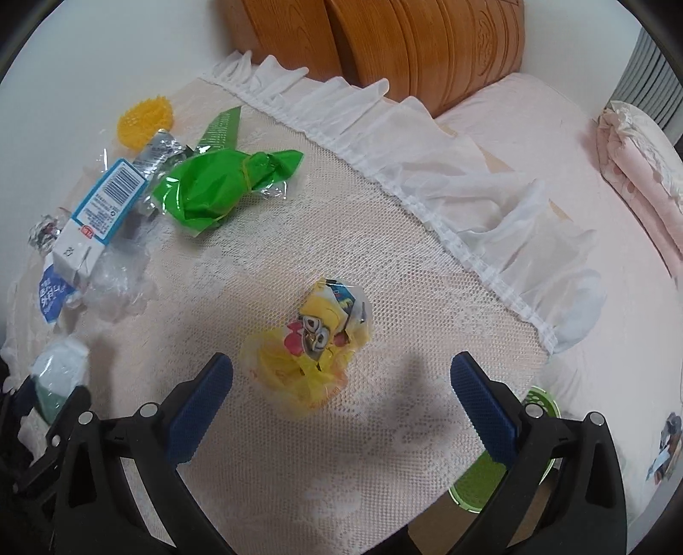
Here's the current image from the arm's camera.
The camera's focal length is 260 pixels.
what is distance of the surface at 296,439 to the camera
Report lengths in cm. 12.6cm
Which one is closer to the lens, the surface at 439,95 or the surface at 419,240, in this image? the surface at 419,240
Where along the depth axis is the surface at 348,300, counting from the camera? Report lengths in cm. 12.5cm
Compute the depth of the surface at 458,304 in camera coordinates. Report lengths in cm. 14.3cm
